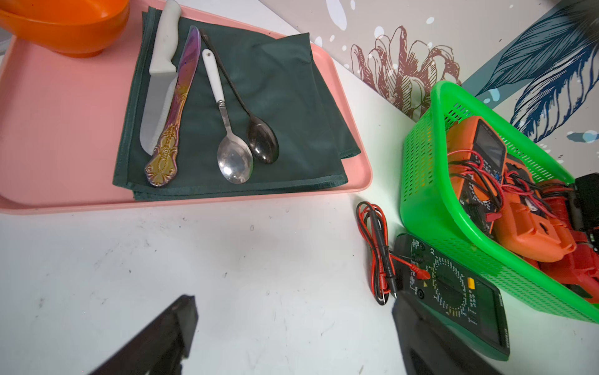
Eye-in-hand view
Input: Were the green multimeter @ (453,292) exchanged with an item placed at the very middle of the picture, in which direction, left or right, would the item be carried?
Output: right
Input: Which answer, left or right, is the true side of the gripper where the green multimeter @ (453,292) sits in the camera view?
Output: right
